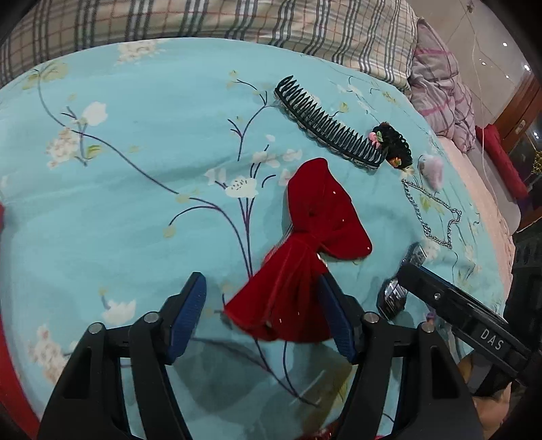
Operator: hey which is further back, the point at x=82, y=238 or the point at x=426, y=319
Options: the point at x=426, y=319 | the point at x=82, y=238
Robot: the point at x=426, y=319
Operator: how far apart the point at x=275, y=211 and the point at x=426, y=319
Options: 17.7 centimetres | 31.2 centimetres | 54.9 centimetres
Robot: 17.7 centimetres
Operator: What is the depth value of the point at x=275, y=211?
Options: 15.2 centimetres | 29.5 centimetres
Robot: 15.2 centimetres
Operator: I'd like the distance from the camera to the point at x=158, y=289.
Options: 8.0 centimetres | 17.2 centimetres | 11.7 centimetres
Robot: 11.7 centimetres
